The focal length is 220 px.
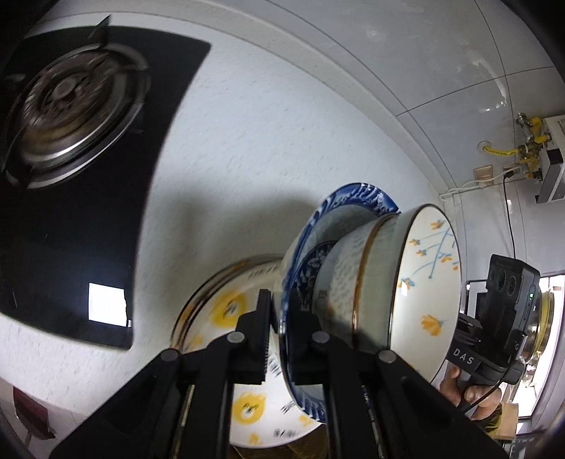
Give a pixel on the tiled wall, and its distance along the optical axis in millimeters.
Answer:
[406, 71], 276 millimeters

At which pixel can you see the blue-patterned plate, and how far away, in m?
(357, 198), 0.152 m

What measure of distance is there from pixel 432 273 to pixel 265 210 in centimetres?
18.8

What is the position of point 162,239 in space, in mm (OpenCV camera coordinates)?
(-109, 2, 181)

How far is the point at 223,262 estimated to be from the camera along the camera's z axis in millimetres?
214

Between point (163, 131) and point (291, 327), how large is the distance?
213mm

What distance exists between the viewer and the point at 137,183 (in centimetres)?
16.3

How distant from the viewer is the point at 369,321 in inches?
3.65

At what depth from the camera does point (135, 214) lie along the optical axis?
16.1 cm

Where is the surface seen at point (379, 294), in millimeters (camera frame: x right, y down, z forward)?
(47, 27, 92)

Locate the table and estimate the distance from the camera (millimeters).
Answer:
(254, 134), 254 millimeters

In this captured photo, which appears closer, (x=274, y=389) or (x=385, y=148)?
(x=274, y=389)

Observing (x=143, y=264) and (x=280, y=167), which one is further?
(x=280, y=167)

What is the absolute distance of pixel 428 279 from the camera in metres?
0.154

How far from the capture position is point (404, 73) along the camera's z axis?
0.284 meters

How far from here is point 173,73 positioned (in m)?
0.183

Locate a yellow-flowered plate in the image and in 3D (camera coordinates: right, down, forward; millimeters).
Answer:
[226,311], at (-47, 65, 181)

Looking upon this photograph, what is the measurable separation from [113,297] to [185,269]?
3.04 inches

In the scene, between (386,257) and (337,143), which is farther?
(337,143)

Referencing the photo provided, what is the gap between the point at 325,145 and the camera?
1.059 ft

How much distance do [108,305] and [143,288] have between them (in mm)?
40
